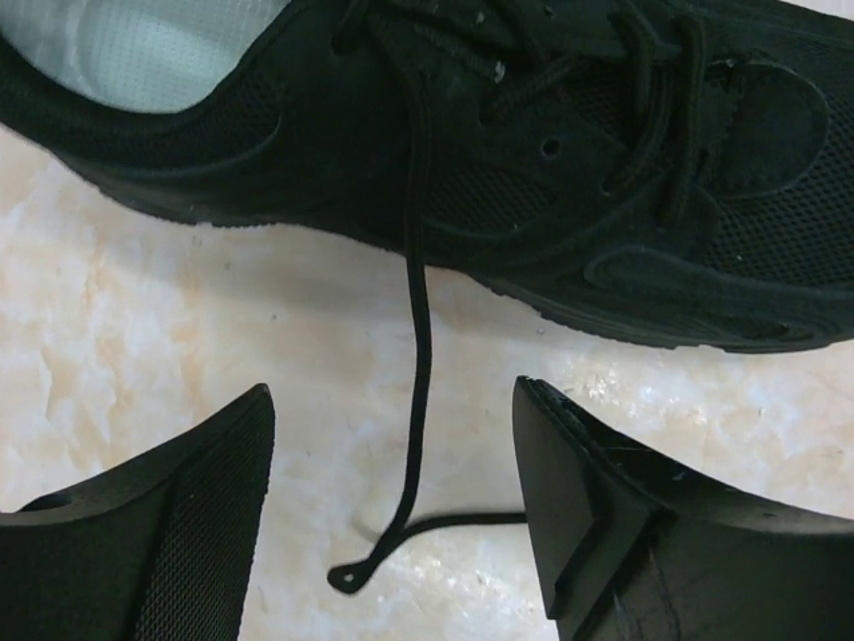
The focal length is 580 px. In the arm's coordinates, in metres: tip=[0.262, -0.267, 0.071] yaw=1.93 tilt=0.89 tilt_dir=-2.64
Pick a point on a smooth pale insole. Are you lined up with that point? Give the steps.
Smooth pale insole: at (142, 54)
Spot straight below the gripper: (428, 377)
Offset right in the picture ≈ -0.072 m
Offset up in the picture ≈ 0.093 m
Picture right, in the arm's axes = (cos(yaw), sin(yaw)) = (cos(1.93), sin(1.93)) = (-0.352, 0.936)
Picture up, in the arm's axes = (-sin(yaw), cos(yaw)) = (-0.936, -0.352)
Move = offset right × picture right + offset up × picture up = -0.072 × (-0.352, 0.936) + 0.093 × (-0.936, -0.352) = (-0.062, -0.100) m
Target = tip + move = (0.262, -0.267) + (-0.062, -0.100) = (0.200, -0.367) m
Distance to move = √((-0.062)² + (-0.100)²) = 0.118 m
Lined up (within 0.02 m)? 0.118 ≥ 0.02, so no
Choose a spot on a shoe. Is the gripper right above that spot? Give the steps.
Shoe: at (667, 160)
Spot straight below the gripper: (428, 377)
Offset right in the picture ≈ 0.060 m
Offset up in the picture ≈ 0.052 m
Picture right, in the arm's axes = (cos(yaw), sin(yaw)) = (cos(1.93), sin(1.93)) = (-0.352, 0.936)
Picture up, in the arm's axes = (-sin(yaw), cos(yaw)) = (-0.936, -0.352)
Move = offset right × picture right + offset up × picture up = 0.060 × (-0.352, 0.936) + 0.052 × (-0.936, -0.352) = (-0.070, 0.038) m
Target = tip + move = (0.262, -0.267) + (-0.070, 0.038) = (0.192, -0.229) m
Distance to move = √((-0.070)² + 0.038²) = 0.080 m
Lined up (within 0.02 m)? 0.080 ≥ 0.02, so no
